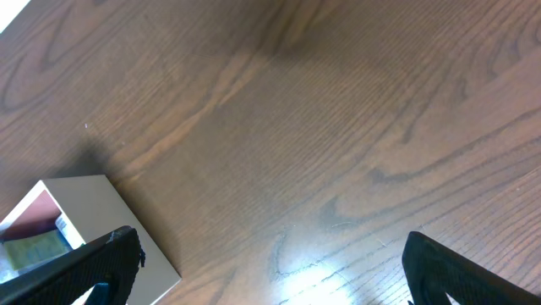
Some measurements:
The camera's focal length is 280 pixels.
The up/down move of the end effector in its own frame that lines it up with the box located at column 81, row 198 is 12.0 centimetres down.
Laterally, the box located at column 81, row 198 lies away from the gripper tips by 23.0 centimetres to the left.
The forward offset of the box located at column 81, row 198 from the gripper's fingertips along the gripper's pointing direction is 20.6 centimetres.
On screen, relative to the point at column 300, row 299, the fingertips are higher.
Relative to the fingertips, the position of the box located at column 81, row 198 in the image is higher.
